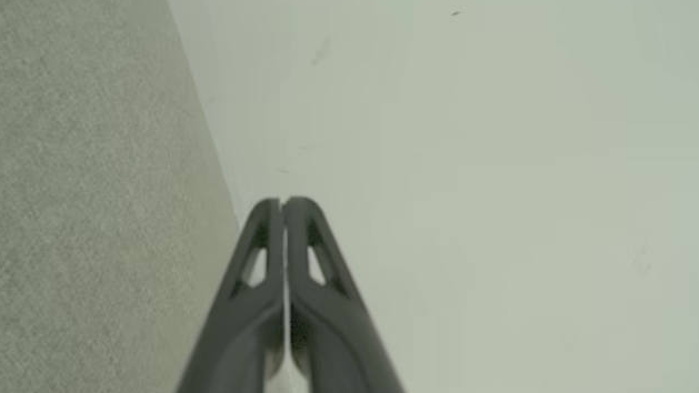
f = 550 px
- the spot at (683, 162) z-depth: 24 inches
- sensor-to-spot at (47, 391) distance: 7 inches
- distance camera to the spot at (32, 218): 7 inches
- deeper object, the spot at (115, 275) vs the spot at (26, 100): the spot at (115, 275)
